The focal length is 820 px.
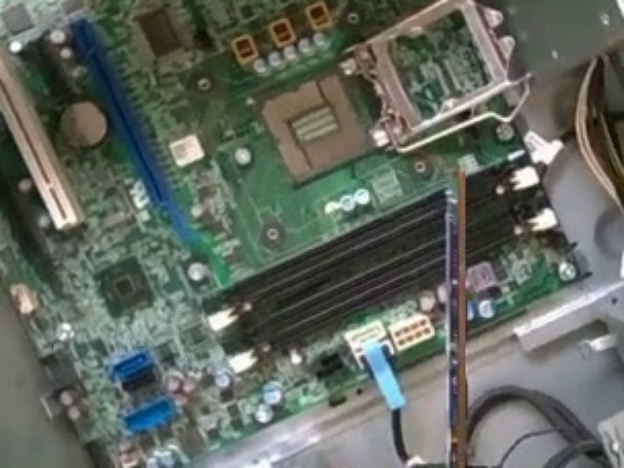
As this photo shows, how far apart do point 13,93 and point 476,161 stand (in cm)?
21.0

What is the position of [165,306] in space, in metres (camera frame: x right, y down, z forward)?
(-0.067, 0.033, 0.387)

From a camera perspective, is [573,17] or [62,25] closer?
[573,17]

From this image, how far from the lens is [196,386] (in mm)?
386

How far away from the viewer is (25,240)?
0.384 metres

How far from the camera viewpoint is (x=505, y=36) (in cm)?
34.8

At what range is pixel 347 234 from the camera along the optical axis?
1.233 ft

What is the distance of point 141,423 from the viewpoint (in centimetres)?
38.5

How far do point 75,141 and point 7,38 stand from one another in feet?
0.187

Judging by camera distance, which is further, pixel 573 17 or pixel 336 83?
pixel 336 83

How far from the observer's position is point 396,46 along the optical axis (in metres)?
0.377

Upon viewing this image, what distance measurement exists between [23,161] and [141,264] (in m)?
0.069

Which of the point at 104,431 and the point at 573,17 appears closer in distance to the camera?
the point at 573,17

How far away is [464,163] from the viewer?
37.9cm

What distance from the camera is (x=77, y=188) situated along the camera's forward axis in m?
0.387

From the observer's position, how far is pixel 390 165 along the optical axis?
0.380 m

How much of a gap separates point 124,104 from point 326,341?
5.56 inches

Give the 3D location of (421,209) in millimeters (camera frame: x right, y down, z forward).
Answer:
(51, -11, 375)

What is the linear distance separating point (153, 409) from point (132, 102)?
142mm

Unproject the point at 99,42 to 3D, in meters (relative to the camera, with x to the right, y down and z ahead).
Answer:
(-0.094, -0.086, 0.379)

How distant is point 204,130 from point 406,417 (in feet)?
0.552
